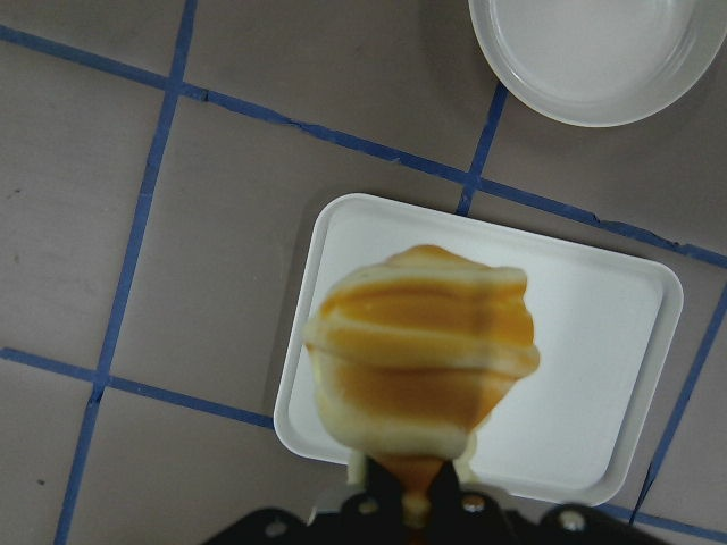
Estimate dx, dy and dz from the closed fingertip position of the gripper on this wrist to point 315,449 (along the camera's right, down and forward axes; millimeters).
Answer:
(-53, 86, 273)

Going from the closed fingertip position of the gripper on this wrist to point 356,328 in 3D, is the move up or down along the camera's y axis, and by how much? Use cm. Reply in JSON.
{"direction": "up", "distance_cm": 4.4}

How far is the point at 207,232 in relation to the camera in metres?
0.406

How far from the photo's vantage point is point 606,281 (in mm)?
429

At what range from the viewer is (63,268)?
404mm

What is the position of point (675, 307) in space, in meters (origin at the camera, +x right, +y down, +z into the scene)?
(0.257, 0.027, 0.435)

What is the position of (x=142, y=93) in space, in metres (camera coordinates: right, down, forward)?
(-0.163, -0.133, 0.386)

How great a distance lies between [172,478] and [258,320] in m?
0.154

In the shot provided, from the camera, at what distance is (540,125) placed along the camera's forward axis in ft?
1.334

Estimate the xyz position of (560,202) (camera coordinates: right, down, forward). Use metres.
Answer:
(0.155, -0.057, 0.418)

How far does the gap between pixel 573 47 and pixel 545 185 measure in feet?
0.338

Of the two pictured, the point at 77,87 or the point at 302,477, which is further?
the point at 302,477

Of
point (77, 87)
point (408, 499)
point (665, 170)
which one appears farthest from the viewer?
point (665, 170)

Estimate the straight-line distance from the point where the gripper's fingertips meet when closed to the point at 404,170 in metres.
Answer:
0.283

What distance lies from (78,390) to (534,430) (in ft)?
1.232

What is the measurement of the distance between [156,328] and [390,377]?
33.0 cm

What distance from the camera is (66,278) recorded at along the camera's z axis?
40.5 centimetres

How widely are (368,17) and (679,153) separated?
0.871 feet

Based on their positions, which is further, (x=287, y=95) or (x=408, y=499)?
(x=287, y=95)

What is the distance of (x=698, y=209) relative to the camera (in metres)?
0.426

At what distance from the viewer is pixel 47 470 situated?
1.413 ft

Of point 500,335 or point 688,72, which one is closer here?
point 500,335

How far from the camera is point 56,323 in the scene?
1.347ft

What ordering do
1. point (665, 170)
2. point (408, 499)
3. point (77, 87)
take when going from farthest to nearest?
point (665, 170), point (77, 87), point (408, 499)

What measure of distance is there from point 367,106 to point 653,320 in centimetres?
29.3

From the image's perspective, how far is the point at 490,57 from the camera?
373 millimetres

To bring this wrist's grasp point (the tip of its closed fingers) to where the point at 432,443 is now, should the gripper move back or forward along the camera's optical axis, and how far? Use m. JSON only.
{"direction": "back", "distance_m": 0.027}
